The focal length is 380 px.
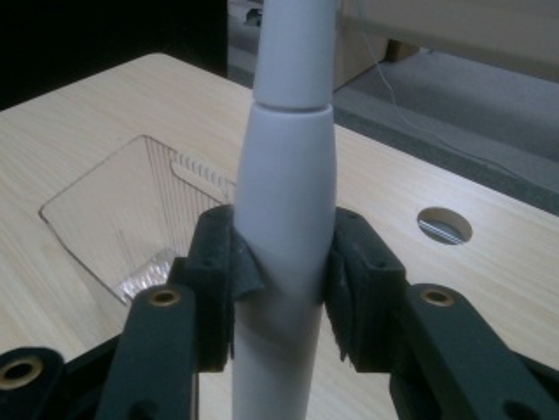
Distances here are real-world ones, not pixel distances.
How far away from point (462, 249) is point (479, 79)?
7.260 ft

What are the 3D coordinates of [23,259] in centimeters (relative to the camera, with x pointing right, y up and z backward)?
(-23.0, -4.5, -31.8)

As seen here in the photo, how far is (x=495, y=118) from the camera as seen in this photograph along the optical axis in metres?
1.941

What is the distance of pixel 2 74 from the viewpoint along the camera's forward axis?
26.86 inches

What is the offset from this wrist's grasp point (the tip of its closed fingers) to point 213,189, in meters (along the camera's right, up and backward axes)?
(-0.041, 0.022, -0.134)

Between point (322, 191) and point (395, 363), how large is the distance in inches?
1.49

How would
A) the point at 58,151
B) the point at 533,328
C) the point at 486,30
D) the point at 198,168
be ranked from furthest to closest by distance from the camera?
the point at 486,30, the point at 58,151, the point at 533,328, the point at 198,168

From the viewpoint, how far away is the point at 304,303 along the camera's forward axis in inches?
3.73

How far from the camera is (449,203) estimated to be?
1.348 feet

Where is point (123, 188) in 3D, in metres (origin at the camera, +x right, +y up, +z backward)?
(-0.115, 0.016, -0.267)

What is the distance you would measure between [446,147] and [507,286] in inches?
60.64

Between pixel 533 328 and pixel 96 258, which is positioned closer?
pixel 96 258

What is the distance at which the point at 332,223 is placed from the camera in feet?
0.306

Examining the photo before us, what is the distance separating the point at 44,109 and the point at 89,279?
0.397m

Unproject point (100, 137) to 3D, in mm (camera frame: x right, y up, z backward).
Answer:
(-228, 92, -461)

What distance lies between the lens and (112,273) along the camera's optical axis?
0.975ft

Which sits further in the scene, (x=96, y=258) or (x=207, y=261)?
(x=96, y=258)

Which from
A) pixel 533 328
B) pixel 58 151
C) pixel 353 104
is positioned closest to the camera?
pixel 533 328

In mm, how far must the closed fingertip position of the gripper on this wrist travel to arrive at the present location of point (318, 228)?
26

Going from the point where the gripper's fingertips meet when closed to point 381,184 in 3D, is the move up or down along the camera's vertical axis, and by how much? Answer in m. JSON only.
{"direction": "up", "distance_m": 0.036}

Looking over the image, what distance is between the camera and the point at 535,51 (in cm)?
136.2

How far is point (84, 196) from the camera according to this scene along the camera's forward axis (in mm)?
245

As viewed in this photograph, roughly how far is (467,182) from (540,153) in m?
1.614

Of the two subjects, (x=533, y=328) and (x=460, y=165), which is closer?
(x=533, y=328)

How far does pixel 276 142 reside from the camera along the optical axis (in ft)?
0.266

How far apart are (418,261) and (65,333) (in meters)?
0.301

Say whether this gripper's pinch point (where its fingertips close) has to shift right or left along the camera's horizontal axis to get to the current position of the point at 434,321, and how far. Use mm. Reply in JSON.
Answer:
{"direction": "right", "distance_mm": 28}
